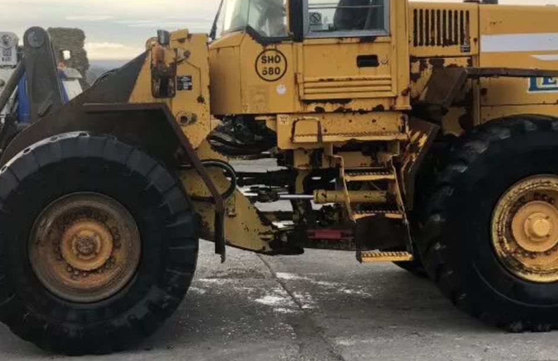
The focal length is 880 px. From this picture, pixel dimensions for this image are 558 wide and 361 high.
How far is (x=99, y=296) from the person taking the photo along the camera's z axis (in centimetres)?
558

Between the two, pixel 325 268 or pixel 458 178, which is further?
pixel 325 268

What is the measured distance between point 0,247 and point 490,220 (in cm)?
317

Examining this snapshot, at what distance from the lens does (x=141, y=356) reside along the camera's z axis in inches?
216

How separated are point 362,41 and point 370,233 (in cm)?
132

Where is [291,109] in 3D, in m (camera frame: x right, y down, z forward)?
(0.08, -0.49, 6.12)

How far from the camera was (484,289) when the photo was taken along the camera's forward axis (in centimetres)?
594

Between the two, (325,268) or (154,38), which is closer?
(154,38)

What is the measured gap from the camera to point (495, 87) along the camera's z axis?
6561mm

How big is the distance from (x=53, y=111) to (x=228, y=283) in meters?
2.45

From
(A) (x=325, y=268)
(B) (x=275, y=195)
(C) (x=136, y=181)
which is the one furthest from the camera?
(A) (x=325, y=268)

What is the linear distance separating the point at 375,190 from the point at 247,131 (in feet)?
3.48

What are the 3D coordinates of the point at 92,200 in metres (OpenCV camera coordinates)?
(-1.19, 0.13, 5.59)

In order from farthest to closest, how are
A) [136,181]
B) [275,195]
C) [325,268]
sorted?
[325,268] > [275,195] > [136,181]

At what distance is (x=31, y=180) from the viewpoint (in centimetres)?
542

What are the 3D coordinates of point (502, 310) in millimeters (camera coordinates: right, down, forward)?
(1456, 851, 5980)

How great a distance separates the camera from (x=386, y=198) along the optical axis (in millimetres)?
6257

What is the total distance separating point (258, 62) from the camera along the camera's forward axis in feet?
19.9

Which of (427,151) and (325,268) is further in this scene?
(325,268)

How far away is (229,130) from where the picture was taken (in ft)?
22.1

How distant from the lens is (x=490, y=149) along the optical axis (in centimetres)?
592

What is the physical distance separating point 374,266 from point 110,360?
3.72 metres

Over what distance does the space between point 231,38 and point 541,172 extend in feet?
7.57
